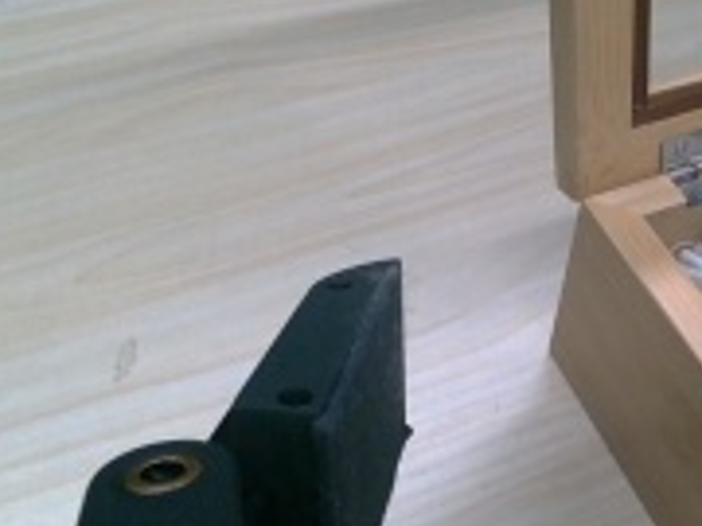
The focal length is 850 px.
- Hey, which is nearer the camera, point (111, 17) or point (177, 387)?
= point (177, 387)
- Tell me whether point (259, 247) is closer to the camera than point (430, 79).
= Yes
- Checking: how far is point (52, 414) from my camera right now in mm?
= 279
- If I'm looking through this camera, how far away is point (290, 1) in mm?
= 416
